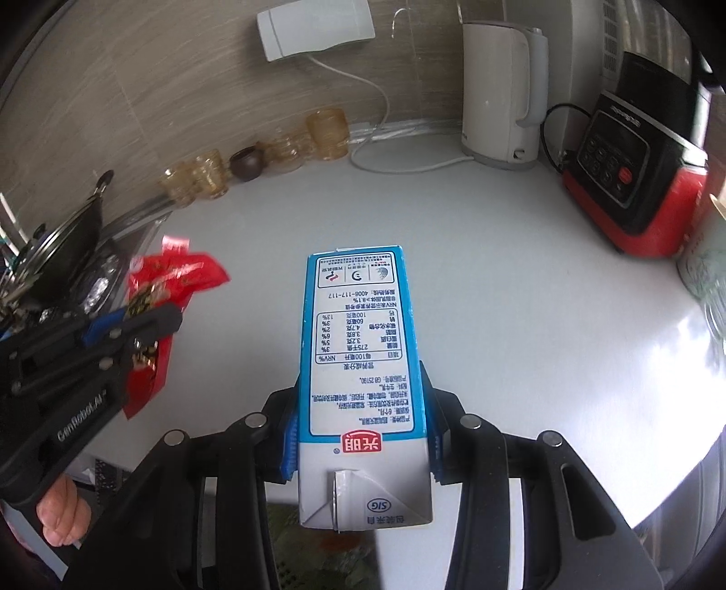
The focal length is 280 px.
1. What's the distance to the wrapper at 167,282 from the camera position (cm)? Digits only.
12.4
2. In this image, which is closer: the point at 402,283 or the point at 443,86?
point at 402,283
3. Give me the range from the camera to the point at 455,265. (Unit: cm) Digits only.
28.5
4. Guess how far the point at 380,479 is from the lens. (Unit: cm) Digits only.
6.8
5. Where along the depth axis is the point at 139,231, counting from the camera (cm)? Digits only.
49.2
